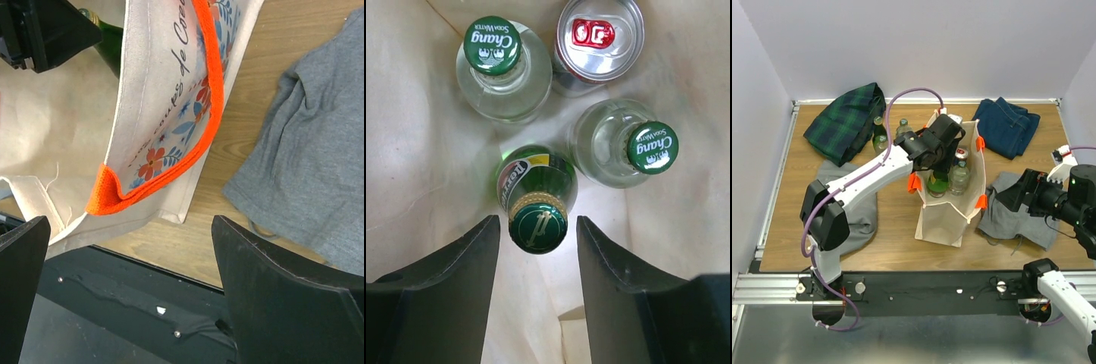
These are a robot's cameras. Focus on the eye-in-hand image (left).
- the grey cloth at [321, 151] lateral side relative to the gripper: right
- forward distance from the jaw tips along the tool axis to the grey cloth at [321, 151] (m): 0.142
